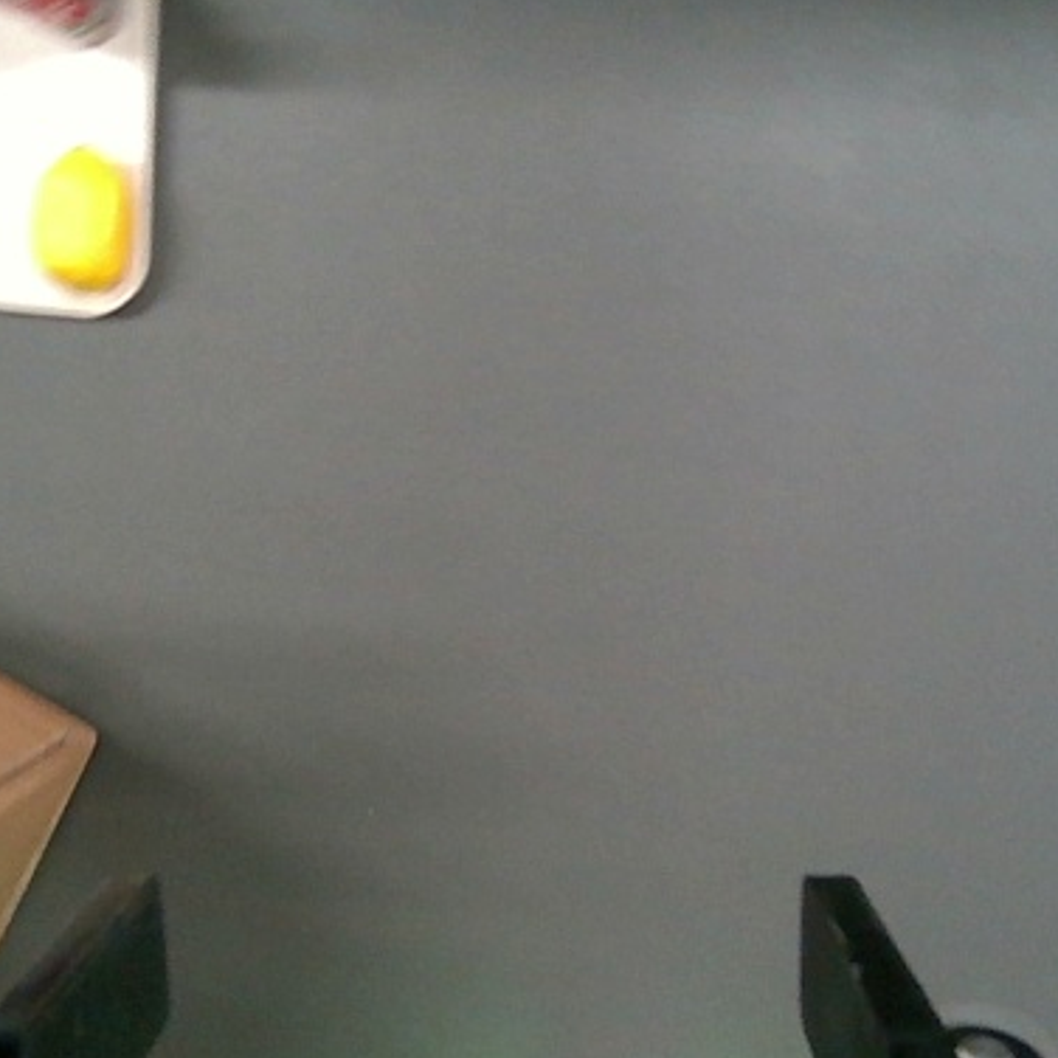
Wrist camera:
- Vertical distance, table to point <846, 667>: 0 mm
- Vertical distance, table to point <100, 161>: 20 mm
